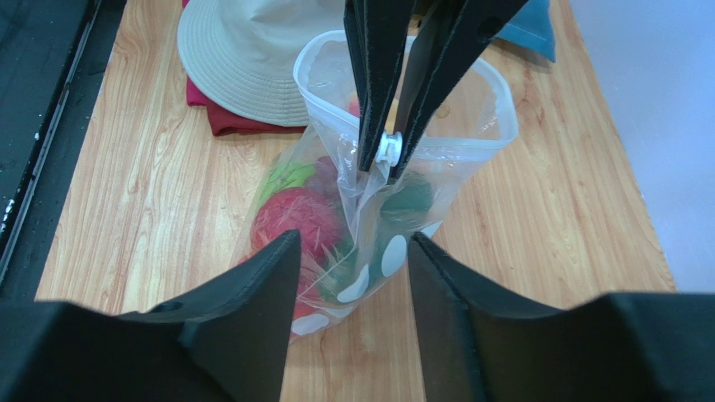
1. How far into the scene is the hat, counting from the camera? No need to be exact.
It's roughly 34 cm from the lens.
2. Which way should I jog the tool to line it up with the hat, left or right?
Confirmed: left.
